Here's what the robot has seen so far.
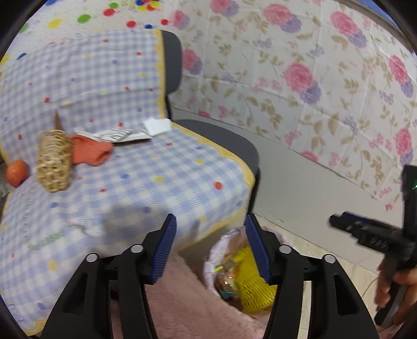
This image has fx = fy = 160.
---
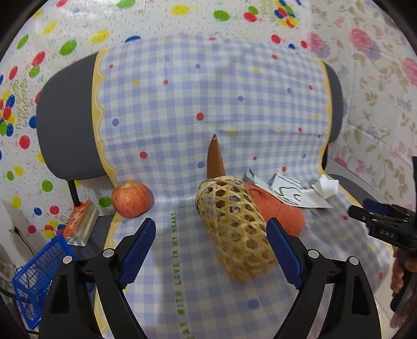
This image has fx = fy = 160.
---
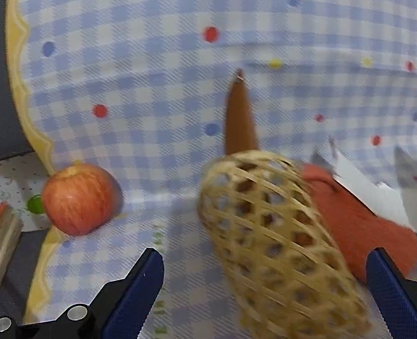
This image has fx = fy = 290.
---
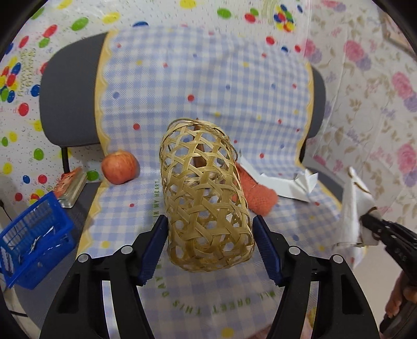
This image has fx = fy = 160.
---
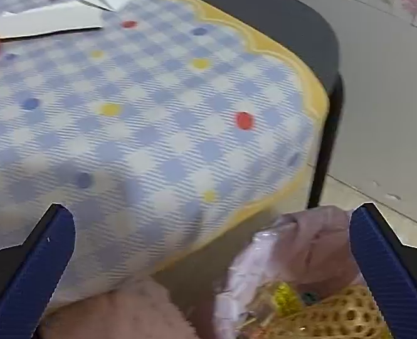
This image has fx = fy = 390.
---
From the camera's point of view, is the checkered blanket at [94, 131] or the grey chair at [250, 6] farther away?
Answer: the grey chair
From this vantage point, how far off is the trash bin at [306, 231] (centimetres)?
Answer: 44.6 cm
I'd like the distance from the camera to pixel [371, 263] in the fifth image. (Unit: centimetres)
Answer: 9.9 cm
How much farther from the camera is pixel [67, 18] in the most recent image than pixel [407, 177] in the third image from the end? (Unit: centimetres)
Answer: 5.2 cm
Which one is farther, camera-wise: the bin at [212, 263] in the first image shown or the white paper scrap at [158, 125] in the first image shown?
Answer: the white paper scrap
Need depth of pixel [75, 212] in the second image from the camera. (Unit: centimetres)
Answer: 26.8 cm
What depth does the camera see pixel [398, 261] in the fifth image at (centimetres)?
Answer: 8.5 cm
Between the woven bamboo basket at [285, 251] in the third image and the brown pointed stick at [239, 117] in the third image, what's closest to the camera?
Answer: the woven bamboo basket
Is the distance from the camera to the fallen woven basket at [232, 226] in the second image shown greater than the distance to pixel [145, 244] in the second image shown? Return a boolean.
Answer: true
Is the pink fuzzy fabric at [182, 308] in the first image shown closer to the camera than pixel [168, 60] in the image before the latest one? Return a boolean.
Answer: true
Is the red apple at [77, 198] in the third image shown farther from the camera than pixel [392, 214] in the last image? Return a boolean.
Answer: false
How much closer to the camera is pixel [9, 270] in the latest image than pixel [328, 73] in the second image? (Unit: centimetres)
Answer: 21.6 cm
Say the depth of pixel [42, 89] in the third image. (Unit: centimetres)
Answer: 25.0 cm
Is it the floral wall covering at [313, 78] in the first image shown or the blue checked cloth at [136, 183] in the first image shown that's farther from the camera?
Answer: the floral wall covering
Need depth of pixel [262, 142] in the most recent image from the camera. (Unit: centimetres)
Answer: 28.1 cm
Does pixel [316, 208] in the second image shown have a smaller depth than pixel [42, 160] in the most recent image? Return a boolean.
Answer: false
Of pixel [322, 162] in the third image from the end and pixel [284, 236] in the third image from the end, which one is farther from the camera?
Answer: pixel [322, 162] in the third image from the end
